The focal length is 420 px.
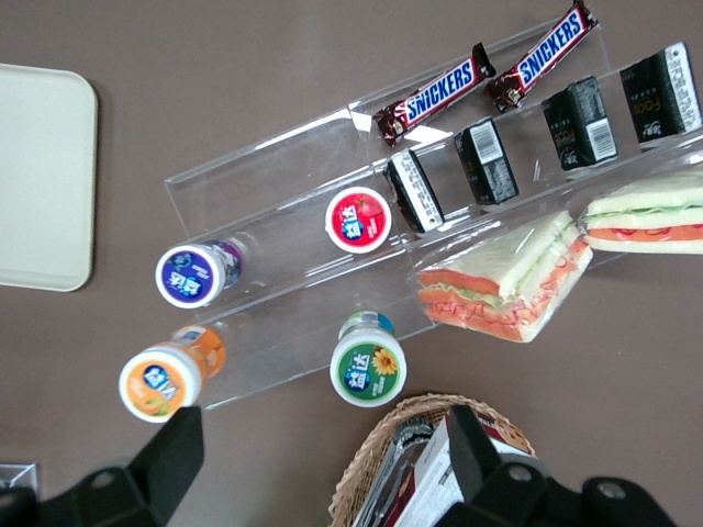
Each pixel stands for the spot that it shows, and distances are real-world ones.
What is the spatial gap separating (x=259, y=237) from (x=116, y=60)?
26.7 cm

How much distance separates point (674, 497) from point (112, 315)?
76.9 centimetres

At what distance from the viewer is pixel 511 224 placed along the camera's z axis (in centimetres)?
37.4

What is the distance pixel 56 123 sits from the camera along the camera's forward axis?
1.657ft

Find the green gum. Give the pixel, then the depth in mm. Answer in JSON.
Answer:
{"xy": [369, 365], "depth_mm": 302}

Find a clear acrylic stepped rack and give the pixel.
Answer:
(319, 257)

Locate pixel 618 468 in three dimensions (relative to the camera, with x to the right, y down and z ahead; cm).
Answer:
(34.4, 26.8, 54.9)

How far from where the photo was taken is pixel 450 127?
1.625 feet

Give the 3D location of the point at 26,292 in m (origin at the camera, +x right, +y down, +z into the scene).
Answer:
(-0.421, 0.036, 0.535)

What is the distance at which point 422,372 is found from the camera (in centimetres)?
53.8

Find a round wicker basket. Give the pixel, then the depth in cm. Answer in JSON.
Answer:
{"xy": [356, 481], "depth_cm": 52.0}

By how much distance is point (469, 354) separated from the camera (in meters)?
0.533

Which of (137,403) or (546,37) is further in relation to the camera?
(546,37)

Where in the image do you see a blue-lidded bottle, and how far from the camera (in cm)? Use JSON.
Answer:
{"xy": [194, 272], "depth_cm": 35.6}

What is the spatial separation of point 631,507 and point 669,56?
1.351ft

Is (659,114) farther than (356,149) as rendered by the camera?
No

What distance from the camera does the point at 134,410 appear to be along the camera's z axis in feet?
1.002

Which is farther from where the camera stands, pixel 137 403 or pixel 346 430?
pixel 346 430

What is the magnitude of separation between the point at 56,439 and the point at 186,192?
0.378m

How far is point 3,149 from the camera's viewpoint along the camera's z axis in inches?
20.08

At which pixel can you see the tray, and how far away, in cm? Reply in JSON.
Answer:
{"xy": [44, 177], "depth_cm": 51.3}

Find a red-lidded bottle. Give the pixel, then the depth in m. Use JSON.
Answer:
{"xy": [359, 220], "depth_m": 0.350}

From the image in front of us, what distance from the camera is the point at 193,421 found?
0.131 m
